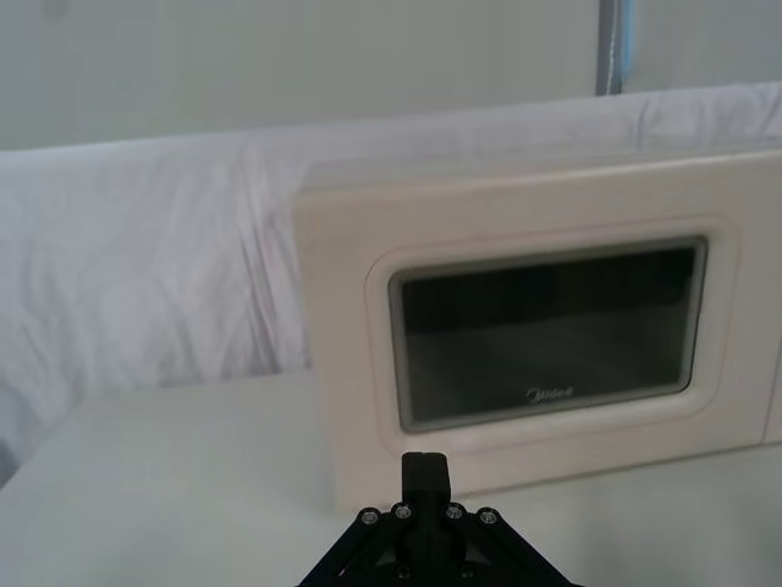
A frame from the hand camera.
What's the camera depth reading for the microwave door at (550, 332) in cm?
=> 34.6 cm or so.
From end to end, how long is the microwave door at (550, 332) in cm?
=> Approximately 22.7 cm.
